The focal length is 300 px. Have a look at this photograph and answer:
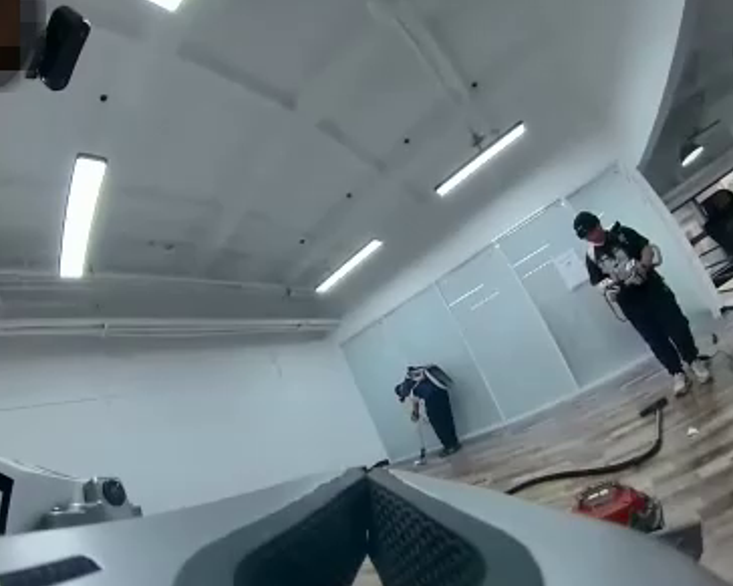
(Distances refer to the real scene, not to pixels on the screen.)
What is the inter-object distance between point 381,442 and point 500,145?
5.062 meters

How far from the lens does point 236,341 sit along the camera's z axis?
4491 mm

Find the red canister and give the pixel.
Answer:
(617, 504)

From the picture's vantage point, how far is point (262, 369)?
14.840 feet

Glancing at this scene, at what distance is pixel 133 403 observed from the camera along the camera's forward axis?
2906mm

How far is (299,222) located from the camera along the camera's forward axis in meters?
4.509

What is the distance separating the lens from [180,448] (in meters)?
3.001

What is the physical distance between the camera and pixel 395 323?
5.217 m

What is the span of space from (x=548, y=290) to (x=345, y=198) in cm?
317.1

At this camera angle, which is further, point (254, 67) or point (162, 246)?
point (162, 246)

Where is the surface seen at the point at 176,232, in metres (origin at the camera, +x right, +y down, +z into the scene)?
(-2.462, -0.833, 3.601)

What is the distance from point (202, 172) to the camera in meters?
3.099

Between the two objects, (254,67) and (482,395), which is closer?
(254,67)

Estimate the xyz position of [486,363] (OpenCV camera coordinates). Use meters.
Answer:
(1.791, 1.026, 4.266)

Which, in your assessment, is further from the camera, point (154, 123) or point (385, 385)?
point (385, 385)

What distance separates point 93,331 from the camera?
8.530ft

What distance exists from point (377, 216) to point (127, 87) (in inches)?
148.57

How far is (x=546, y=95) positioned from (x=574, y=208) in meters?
1.683
